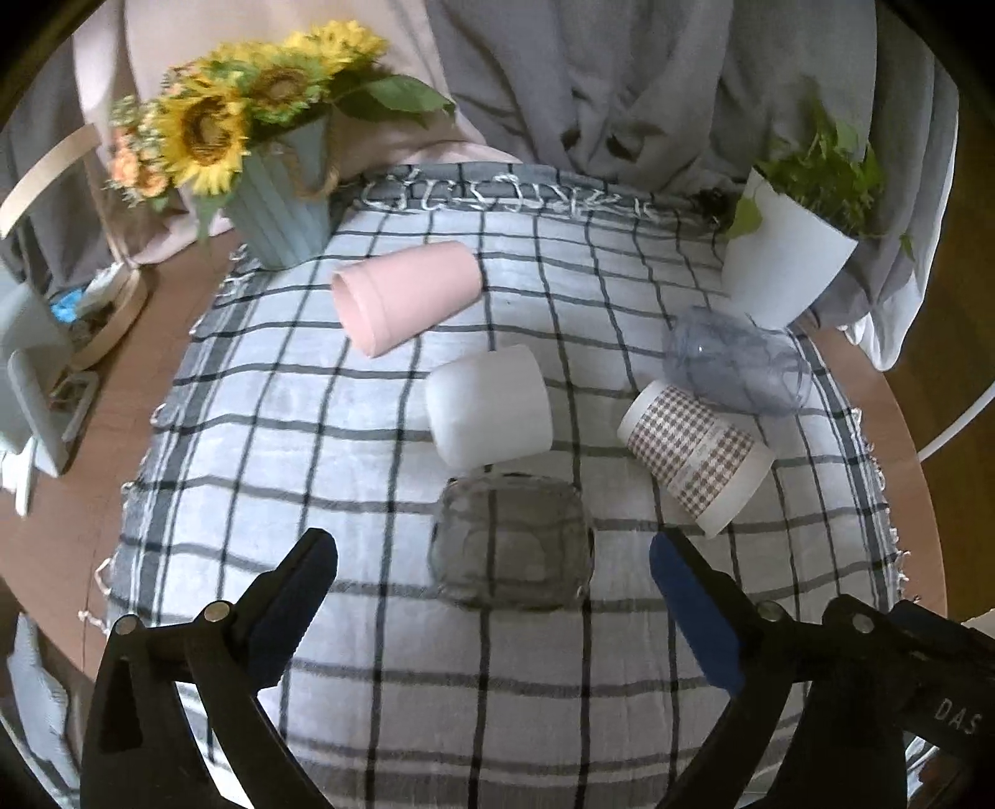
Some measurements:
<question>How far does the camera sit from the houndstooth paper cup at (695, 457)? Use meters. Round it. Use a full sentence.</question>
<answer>Looking through the camera, the houndstooth paper cup at (695, 457) is about 0.20m away.</answer>
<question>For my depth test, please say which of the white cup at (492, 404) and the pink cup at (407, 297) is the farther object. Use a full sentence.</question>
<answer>Given the white cup at (492, 404) and the pink cup at (407, 297), the farther one from the lens is the pink cup.</answer>
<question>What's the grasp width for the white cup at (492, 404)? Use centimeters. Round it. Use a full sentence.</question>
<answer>The real-world width of the white cup at (492, 404) is close to 7cm.</answer>
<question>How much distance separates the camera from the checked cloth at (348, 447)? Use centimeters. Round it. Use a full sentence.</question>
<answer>Along the camera's viewing axis, the checked cloth at (348, 447) is 25cm out.</answer>
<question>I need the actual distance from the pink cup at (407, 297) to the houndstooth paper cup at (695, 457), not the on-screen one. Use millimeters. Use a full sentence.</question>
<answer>The pink cup at (407, 297) and the houndstooth paper cup at (695, 457) sit about 218mm from each other.</answer>
